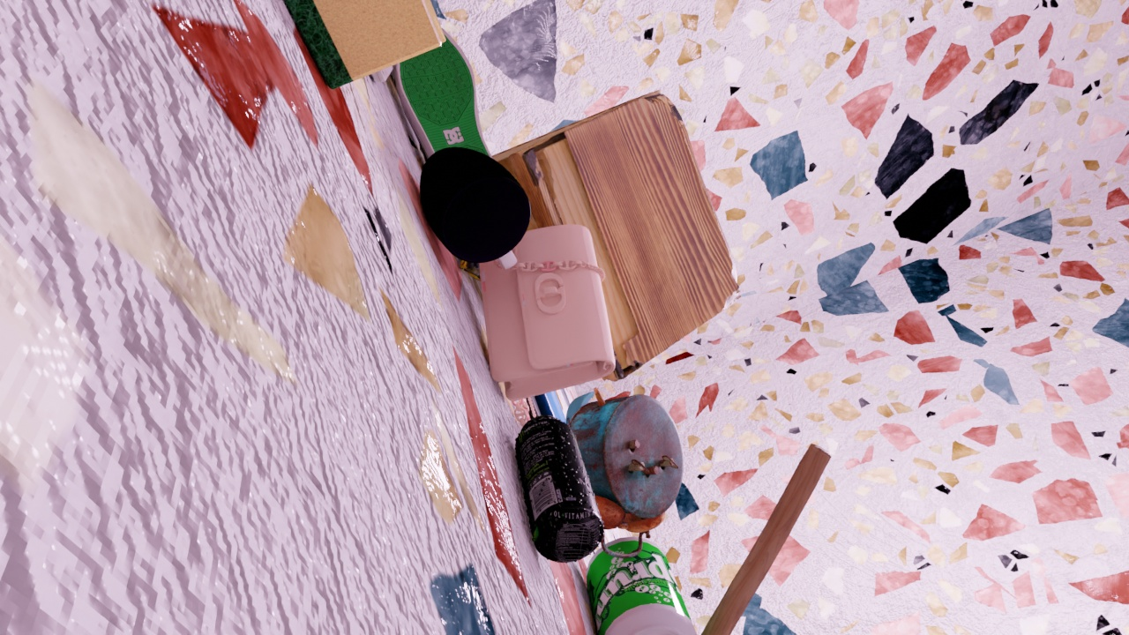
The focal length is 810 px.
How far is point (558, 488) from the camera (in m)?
0.61
